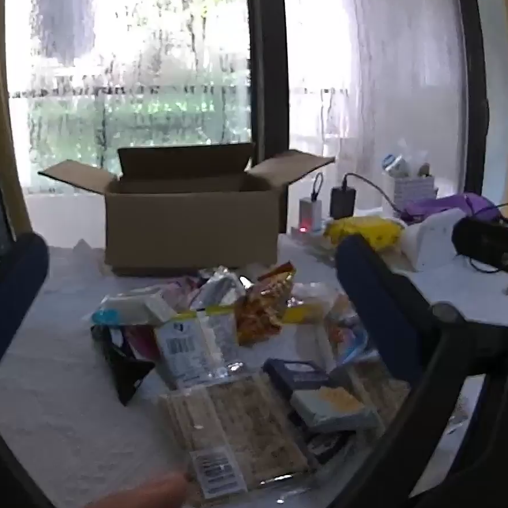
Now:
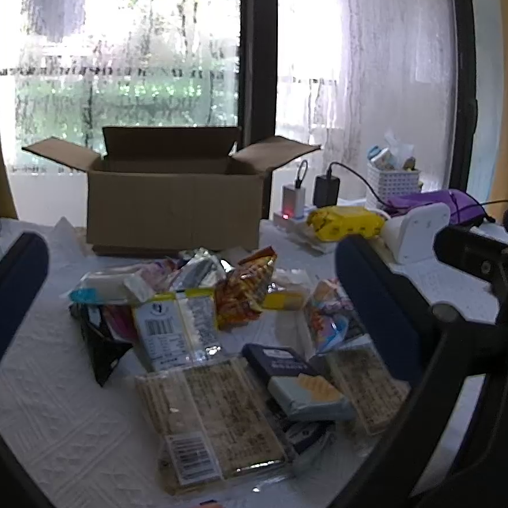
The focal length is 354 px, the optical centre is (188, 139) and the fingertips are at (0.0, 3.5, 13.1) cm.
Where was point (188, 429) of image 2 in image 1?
[212, 444]
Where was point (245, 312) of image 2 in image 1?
[265, 327]
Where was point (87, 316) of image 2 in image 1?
[109, 337]
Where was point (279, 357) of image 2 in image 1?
[300, 371]
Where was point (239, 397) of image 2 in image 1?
[261, 411]
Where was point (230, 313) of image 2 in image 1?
[251, 329]
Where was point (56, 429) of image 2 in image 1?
[79, 448]
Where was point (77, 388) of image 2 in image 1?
[100, 408]
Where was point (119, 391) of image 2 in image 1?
[142, 410]
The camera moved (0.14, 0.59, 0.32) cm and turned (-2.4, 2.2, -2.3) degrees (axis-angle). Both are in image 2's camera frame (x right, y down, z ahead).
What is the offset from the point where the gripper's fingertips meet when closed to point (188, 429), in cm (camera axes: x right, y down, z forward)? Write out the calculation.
Same point in image 1: (212, 444)
Lens distortion: too large to triangulate
Estimated depth ~ 17.7 cm
Right of the camera ~ 0.1 cm
Down from the camera ~ 19.3 cm
From the fingertips = (right, down, depth) - fingertips = (0.1, 19.3, 17.7) - (0.0, 3.5, 13.1) = (0.1, 15.8, 4.6) cm
Would the fingertips close on that exact spot? no
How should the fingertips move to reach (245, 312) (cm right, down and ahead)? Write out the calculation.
Same point in image 1: (265, 327)
Lens distortion: too large to triangulate
Estimated depth ~ 32.9 cm
Right of the camera ~ 5.9 cm
Down from the camera ~ 17.7 cm
From the fingertips = (right, down, depth) - fingertips = (5.9, 17.7, 32.9) - (0.0, 3.5, 13.1) = (5.9, 14.2, 19.8) cm
Would the fingertips close on that exact spot? no
